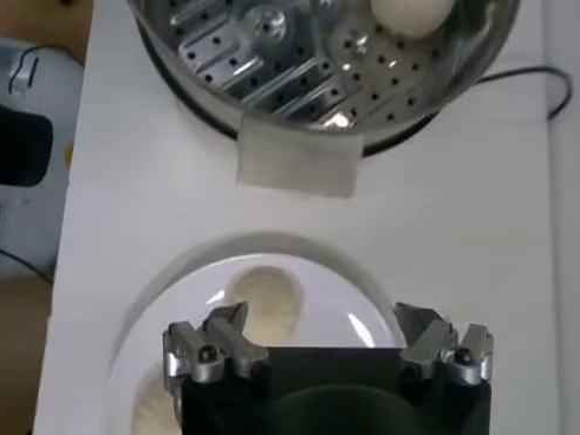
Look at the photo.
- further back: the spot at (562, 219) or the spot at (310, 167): The spot at (562, 219).
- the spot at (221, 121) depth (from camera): 0.29 metres.
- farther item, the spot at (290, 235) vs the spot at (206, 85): The spot at (290, 235).
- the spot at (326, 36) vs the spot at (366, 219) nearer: The spot at (326, 36).
